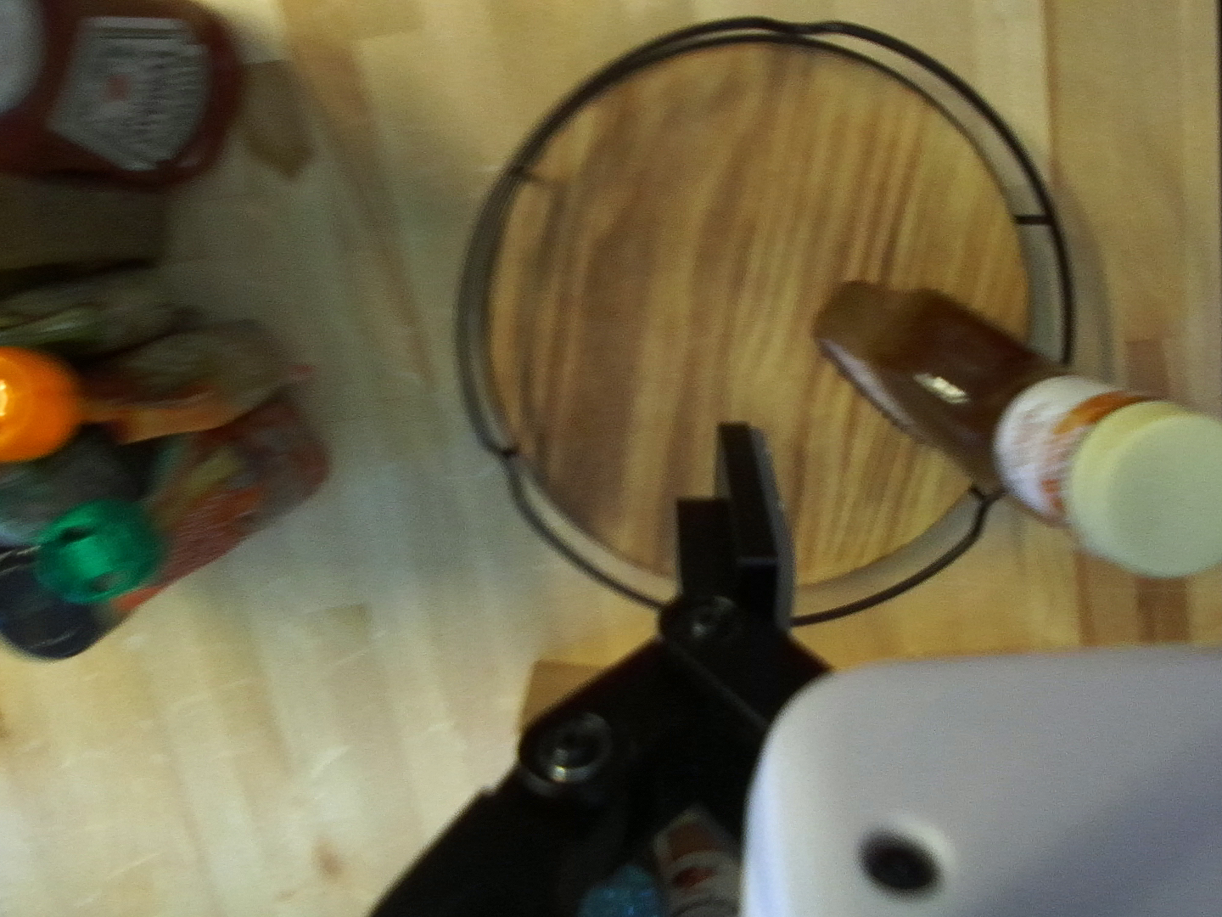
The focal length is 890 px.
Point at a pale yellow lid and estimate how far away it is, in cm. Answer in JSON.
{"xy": [1164, 479], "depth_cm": 17.6}
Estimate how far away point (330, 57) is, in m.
0.368
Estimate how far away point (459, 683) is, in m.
0.436
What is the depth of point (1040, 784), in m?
0.077
